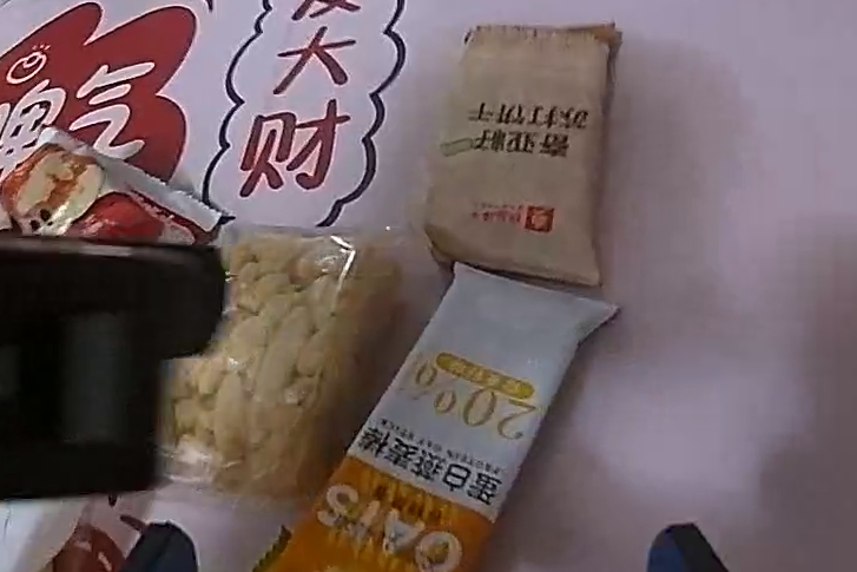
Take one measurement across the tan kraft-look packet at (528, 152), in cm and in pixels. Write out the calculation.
Real size ≈ 5.9 cm
Edges: (436, 146), (605, 158)
Size in the image = √((605 − 436)² + (158 − 146)²) = 169 px
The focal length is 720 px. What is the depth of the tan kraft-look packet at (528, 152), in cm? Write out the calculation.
Depth = focal length × real size ÷ size in the image = 720 × 5.9 ÷ 169 = 25.1 cm
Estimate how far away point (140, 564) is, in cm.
10.1
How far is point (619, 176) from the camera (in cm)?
24.7
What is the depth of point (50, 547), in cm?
19.0
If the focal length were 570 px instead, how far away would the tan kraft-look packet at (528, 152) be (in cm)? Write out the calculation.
Depth = focal length × real size ÷ size in the image = 570 × 5.9 ÷ 169 = 19.9 cm
